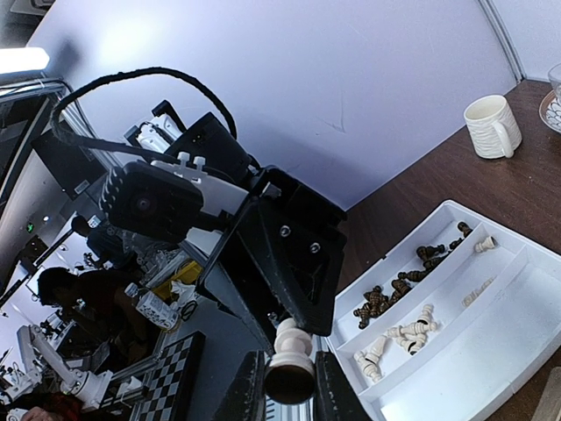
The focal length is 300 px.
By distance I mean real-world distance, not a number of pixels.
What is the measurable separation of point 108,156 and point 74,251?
3.67 meters

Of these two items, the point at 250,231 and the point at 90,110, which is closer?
the point at 250,231

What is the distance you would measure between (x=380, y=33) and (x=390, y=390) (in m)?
0.67

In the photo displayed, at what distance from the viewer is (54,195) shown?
389.8 cm

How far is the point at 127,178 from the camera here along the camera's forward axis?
0.14 metres

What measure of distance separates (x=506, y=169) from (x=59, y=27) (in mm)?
1044

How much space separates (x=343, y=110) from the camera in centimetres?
64.3

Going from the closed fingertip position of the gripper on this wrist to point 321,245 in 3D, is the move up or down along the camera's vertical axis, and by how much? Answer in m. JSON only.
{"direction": "up", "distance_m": 0.033}

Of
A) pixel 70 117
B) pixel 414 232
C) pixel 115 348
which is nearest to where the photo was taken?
pixel 414 232

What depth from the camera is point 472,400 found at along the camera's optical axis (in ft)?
0.69

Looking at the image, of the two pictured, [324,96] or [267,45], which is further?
[324,96]

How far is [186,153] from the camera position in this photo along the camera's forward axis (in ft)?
0.74

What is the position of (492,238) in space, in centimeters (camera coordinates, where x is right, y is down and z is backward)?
(27.8, 4.0, -33.0)

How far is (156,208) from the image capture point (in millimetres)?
151

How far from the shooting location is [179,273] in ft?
2.96

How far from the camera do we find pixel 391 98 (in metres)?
0.63

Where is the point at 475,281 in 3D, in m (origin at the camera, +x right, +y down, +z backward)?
(0.243, 0.093, -0.318)

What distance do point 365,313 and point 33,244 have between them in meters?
5.03

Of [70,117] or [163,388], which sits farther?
[70,117]

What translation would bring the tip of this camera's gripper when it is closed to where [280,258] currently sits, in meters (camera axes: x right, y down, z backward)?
(-0.004, -0.030, -0.050)

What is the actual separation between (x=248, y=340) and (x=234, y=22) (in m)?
0.66

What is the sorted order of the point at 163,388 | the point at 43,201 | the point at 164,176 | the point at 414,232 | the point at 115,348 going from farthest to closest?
1. the point at 43,201
2. the point at 115,348
3. the point at 163,388
4. the point at 414,232
5. the point at 164,176

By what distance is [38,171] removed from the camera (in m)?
3.63

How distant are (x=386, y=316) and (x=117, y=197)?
1.108ft

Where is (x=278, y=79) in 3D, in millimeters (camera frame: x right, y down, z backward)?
(-14, -283, -612)

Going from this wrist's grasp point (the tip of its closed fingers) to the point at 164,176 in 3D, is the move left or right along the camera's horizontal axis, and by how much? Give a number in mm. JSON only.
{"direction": "left", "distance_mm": 65}

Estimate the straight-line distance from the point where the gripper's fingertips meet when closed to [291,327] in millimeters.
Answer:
22
